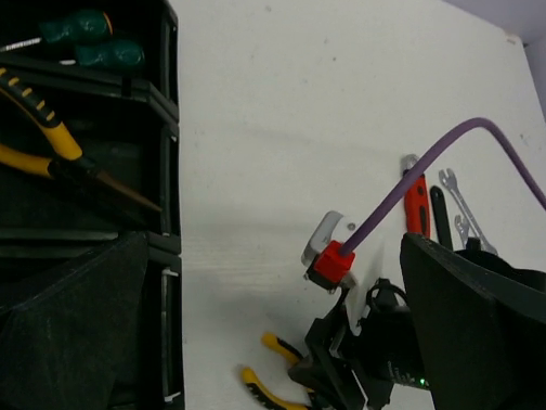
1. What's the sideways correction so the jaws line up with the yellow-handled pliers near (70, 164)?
The side offset from the fingertips to the yellow-handled pliers near (70, 164) works out to 15 centimetres to the left.
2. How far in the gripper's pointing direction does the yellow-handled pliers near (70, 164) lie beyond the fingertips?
Looking down the gripper's axis, the fingertips are behind the yellow-handled pliers near (70, 164) by 13 centimetres.
